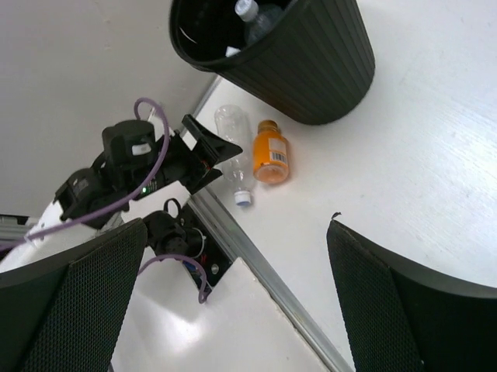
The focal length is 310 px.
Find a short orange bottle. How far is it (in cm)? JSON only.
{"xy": [272, 170], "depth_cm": 53.6}
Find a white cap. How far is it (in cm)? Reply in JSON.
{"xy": [242, 197], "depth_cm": 58.0}
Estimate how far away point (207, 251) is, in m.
0.65
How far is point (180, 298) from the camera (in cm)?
67.9
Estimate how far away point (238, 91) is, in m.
0.70
